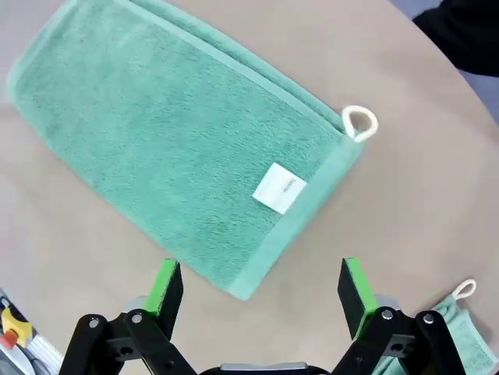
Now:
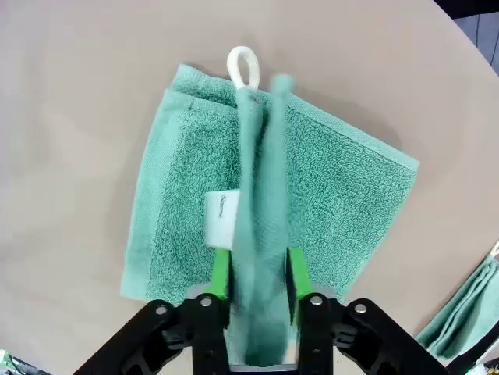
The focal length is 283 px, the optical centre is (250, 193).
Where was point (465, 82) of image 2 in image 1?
[404, 59]
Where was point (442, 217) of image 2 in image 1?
[372, 202]
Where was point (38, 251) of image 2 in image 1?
[24, 115]
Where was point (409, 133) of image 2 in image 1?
[327, 86]
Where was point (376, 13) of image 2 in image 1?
out of view
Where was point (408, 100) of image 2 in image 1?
[329, 56]
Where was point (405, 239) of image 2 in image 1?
[319, 209]
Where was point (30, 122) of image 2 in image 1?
[65, 22]
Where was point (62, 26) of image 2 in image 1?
out of view
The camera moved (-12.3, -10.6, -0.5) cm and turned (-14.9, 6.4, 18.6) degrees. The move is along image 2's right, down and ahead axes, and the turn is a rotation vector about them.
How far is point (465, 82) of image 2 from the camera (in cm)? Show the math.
Same point in image 1: (404, 59)
Lens distortion: too large to triangulate
Estimated depth ≈ 18.0 cm
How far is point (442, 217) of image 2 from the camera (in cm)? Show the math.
Same point in image 1: (372, 202)
Lens distortion: too large to triangulate
Estimated depth ≈ 23.7 cm
